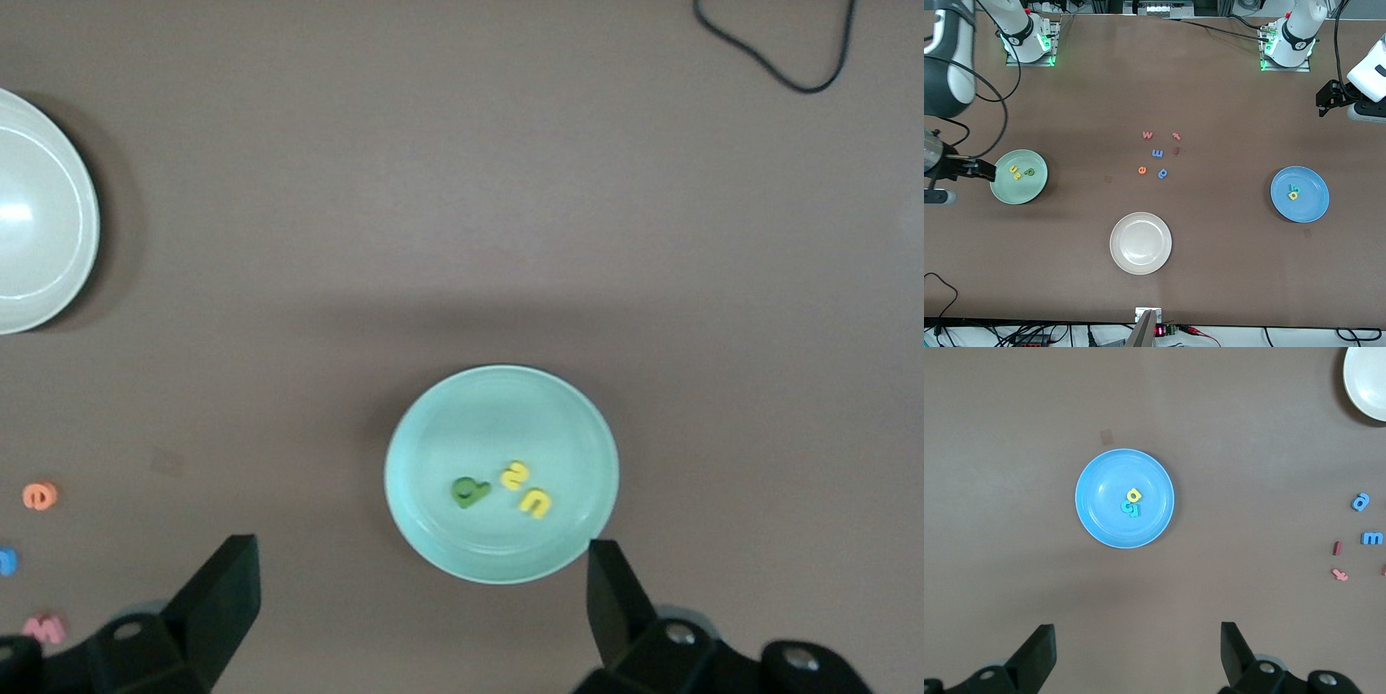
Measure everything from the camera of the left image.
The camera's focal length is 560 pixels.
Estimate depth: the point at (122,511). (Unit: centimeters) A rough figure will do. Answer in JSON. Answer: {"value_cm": 52}
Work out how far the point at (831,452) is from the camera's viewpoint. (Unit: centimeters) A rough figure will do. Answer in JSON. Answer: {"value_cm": 50}
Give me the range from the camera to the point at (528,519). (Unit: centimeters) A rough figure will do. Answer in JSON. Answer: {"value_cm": 51}
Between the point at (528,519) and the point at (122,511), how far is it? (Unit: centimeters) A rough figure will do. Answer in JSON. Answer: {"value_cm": 38}
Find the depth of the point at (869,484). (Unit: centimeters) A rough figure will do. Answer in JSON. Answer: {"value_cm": 50}
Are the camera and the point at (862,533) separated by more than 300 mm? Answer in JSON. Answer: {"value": true}
